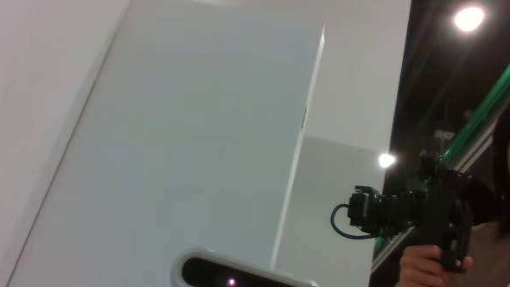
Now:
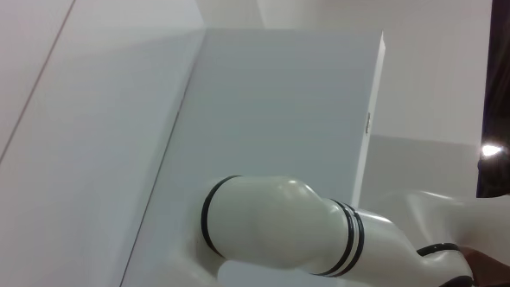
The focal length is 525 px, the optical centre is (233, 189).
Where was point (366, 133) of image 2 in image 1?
[301, 128]
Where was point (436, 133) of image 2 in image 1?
[347, 136]
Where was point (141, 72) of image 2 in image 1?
[56, 26]
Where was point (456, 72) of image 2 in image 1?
[371, 78]
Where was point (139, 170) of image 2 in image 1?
[44, 144]
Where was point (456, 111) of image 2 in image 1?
[368, 117]
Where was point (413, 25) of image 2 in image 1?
[334, 26]
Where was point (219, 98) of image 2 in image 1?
[144, 70]
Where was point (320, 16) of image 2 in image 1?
[244, 3]
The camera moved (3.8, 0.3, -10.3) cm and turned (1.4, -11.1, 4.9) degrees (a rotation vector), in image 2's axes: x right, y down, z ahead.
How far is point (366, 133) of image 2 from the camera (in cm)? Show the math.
Match in image 1: (301, 128)
Lens distortion: small
Corrected for the turn = (301, 128) rotated by (-1.4, 11.1, -4.9) degrees = (403, 128)
Parallax in x = 403 − 366 = 37 px
Pixels from centre = 403 − 233 = 170 px
Depth = (focal length × move right − pixels from centre × move ahead) ÷ parallax = (525 × 3.8 − 170 × (-10.3)) ÷ 37 = (1995 − (-1751)) ÷ 37 = 3746 ÷ 37 = 101.2 cm
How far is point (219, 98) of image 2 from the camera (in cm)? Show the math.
Match in image 1: (144, 70)
Lens distortion: small
Corrected for the turn = (144, 70) rotated by (-1.4, 11.1, -4.9) degrees = (238, 89)
Parallax in x = 238 − 219 = 19 px
Pixels from centre = 238 − 233 = 5 px
Depth = (focal length × move right − pixels from centre × move ahead) ÷ parallax = (525 × 3.8 − 5 × (-10.3)) ÷ 19 = (1995 − (-51.5)) ÷ 19 = 2046.5 ÷ 19 = 107.7 cm
